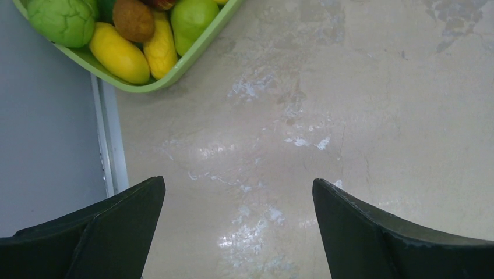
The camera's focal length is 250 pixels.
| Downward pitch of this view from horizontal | 87° |
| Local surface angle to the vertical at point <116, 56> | 82° |
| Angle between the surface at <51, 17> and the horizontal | 23° |
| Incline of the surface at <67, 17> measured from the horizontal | 40° |
